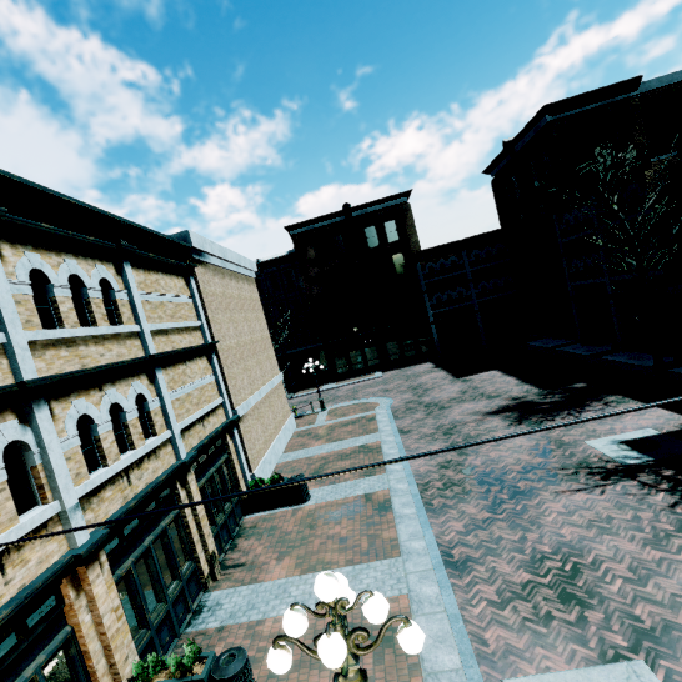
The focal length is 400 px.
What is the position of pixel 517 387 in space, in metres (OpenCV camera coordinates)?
(9.34, 2.57, 21.80)

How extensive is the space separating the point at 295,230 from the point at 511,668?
34.7m

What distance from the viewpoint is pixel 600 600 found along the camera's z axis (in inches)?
287

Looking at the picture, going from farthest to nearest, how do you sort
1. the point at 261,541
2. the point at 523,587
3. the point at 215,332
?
1. the point at 215,332
2. the point at 261,541
3. the point at 523,587

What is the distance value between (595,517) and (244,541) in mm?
9504

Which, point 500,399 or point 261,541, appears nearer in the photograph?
point 261,541

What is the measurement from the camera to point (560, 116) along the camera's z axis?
25.9 metres

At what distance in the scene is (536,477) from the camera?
12.1m

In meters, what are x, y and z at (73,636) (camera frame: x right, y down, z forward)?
(-4.27, 4.71, 5.95)

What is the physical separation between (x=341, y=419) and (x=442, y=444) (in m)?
8.40

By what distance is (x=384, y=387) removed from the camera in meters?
30.4

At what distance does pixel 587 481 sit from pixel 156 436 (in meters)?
11.5

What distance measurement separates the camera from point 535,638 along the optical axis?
267 inches

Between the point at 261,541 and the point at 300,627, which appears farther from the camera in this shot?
the point at 261,541

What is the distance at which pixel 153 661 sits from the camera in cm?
638

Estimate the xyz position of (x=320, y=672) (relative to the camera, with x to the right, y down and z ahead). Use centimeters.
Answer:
(-38, 587, 683)

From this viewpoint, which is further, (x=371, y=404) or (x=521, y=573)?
(x=371, y=404)

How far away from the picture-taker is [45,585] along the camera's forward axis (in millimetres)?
5399

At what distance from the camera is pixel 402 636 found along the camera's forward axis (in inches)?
139

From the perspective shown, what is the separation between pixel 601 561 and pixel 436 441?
875cm

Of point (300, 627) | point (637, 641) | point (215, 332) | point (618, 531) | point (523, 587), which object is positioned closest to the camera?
point (300, 627)

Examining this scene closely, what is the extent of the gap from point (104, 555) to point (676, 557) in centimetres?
1074

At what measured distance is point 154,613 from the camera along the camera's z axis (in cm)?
802
